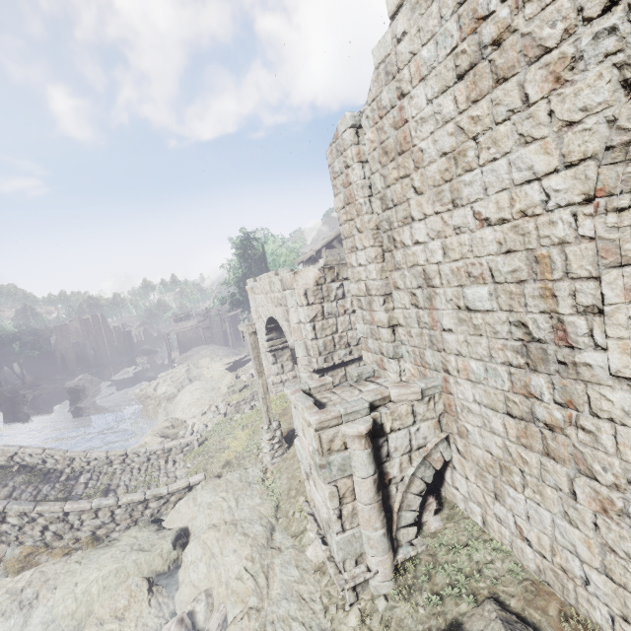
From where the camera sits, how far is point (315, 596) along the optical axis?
6328mm

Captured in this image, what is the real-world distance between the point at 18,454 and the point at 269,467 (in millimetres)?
9849

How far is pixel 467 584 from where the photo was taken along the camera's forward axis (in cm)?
525

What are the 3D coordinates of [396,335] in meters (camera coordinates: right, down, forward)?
(1.83, 0.45, 7.10)

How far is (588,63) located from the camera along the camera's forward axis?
10.3 ft

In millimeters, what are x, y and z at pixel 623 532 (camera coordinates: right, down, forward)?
(3592, 2534, 3678)

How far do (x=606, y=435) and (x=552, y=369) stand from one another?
878mm

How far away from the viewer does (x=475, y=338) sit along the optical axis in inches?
203

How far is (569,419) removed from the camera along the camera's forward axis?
406 cm

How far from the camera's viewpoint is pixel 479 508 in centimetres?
587

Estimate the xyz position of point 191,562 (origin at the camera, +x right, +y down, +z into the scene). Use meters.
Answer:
(-3.18, 6.35, 8.11)

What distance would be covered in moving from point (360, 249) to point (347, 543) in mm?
5880

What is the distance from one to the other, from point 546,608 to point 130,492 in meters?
12.7

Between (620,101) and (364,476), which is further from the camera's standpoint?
(364,476)

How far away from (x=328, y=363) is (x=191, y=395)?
610 inches

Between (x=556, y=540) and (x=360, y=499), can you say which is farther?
(x=360, y=499)

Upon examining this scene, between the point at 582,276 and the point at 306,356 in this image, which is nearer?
the point at 582,276

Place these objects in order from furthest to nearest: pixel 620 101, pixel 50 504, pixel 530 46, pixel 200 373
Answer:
pixel 200 373, pixel 50 504, pixel 530 46, pixel 620 101

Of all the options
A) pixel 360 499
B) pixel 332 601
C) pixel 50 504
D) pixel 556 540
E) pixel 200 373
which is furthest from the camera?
pixel 200 373

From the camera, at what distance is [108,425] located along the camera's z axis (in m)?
28.2

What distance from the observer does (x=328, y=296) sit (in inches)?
452

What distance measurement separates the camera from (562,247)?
147 inches

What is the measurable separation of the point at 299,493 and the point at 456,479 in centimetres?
462
